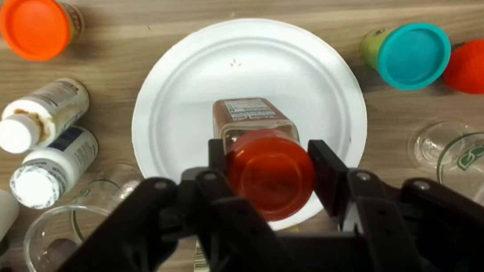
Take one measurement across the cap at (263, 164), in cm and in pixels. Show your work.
Actual size ≈ 4.3 cm
Endpoints: (236, 141), (306, 202)
Apparent size = √((306 − 236)² + (202 − 141)²) = 93 px
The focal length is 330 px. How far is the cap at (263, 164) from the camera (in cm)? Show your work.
Distance from the camera = focal length × actual size ÷ apparent size = 330 × 4.3 ÷ 93 = 15.3 cm
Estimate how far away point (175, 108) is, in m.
0.317
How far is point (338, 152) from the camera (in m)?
0.318
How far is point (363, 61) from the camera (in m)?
0.300
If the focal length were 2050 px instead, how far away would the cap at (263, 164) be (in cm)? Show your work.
Distance from the camera = focal length × actual size ÷ apparent size = 2050 × 4.3 ÷ 93 = 94.8 cm
